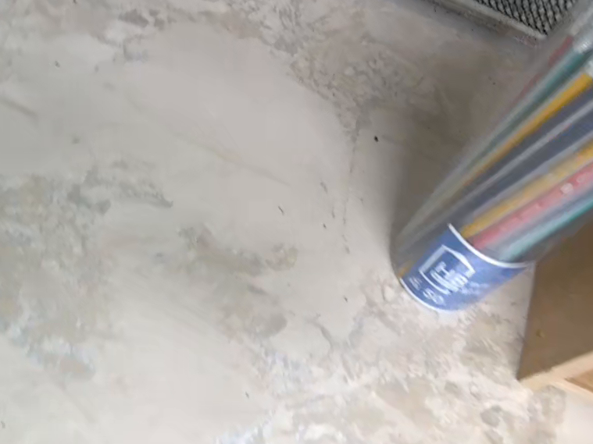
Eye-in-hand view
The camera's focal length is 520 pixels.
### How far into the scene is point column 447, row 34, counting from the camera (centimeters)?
Estimated at 44.7 cm.

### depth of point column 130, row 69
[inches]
Maybe 14.4 in.

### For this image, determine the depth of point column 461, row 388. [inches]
Maybe 12.0 in.

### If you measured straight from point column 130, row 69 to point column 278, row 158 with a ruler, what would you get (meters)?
Close to 0.112 m.

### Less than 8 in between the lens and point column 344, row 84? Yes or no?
no

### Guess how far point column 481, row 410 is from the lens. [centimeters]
Its depth is about 30.1 cm.

